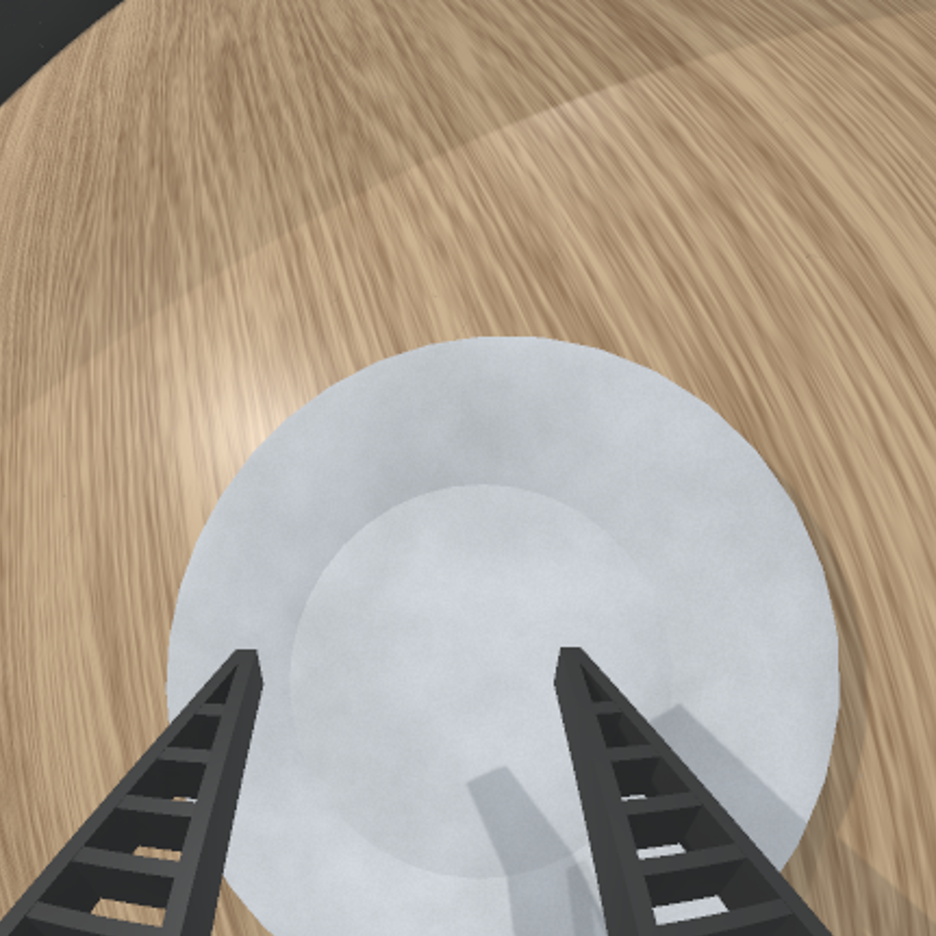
the surface at 196,557 forward distance from tips along the gripper's pointing direction: 7.1 centimetres
EE-frame delta to the surface at 906,107: right by 20.2 centimetres, up by 16.7 centimetres and forward by 11.5 centimetres
pre-approach fingertip alignment for the surface at 617,669: right by 5.7 centimetres and down by 1.6 centimetres
the plate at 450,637 along-axis offset from fingertips: 3.6 centimetres
